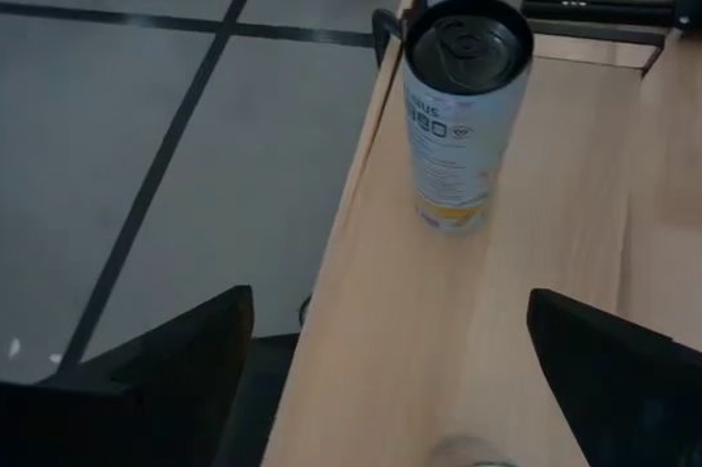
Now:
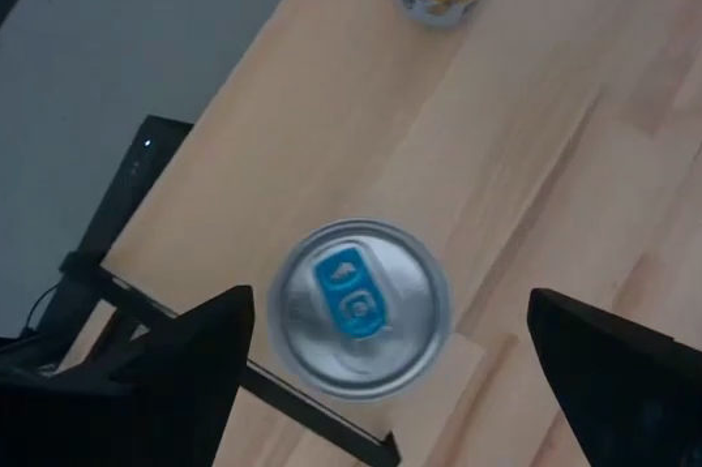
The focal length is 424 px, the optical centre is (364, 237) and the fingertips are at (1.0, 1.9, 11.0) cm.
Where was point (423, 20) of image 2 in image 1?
[451, 231]
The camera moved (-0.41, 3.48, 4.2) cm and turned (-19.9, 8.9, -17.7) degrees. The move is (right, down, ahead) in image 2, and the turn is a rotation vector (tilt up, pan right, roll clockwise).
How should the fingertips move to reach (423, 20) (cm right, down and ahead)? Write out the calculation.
Match in image 1: (451, 231)
Lens distortion: small
Corrected for the turn = (451, 231) rotated by (19.9, -8.9, 17.7) degrees = (408, 99)
Disparity in y = 99 - 20 = 79 px
Pixels from centre = 99 - 237 = -138 px
Depth = (focal length * move down - pixels from centre * move ahead) / disparity = (424 * 3.48 - (-138) * 4.2) / 79 = (1475.52 - (-579.6)) / 79 = 2055.12 / 79 = 26.0 cm
Right of the camera: about 3.7 cm
Down from the camera: about -13.4 cm
From the fingertips = (right, down, depth) - fingertips = (3.7, -13.4, 26.0) - (1.0, 1.9, 11.0) = (2.7, -15.3, 15.0) cm
Would closing now pinch that exact spot? no
